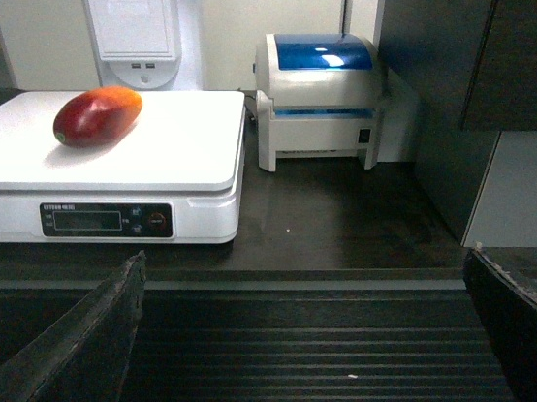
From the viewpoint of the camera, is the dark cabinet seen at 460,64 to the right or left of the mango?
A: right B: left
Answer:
A: right
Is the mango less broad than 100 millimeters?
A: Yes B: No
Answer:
A: Yes
